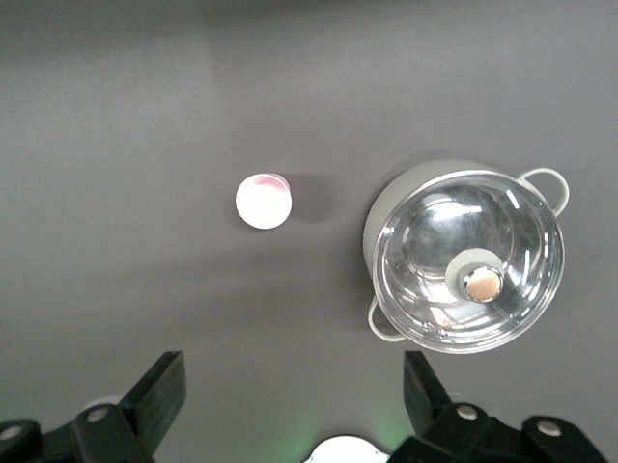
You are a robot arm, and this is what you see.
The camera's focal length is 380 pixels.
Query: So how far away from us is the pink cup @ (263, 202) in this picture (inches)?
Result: 20.4 in or so.
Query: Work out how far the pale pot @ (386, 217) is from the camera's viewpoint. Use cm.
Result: The depth is 46.9 cm.
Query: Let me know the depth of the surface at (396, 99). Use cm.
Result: Around 54.7 cm.
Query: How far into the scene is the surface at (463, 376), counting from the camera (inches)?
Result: 26.2 in or so.
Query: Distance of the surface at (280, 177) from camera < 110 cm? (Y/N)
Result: Y.
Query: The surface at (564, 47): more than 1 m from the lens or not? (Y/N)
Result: N.
